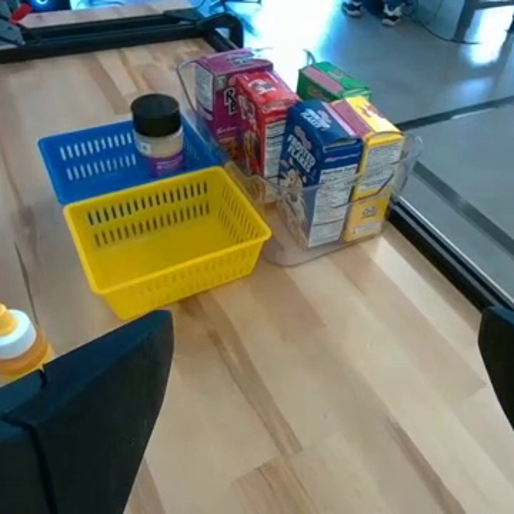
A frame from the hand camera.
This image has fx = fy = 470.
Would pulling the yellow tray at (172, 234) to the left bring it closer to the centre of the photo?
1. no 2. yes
1.
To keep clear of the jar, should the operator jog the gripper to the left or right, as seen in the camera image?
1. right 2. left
1.
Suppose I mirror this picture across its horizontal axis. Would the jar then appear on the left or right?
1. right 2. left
2.
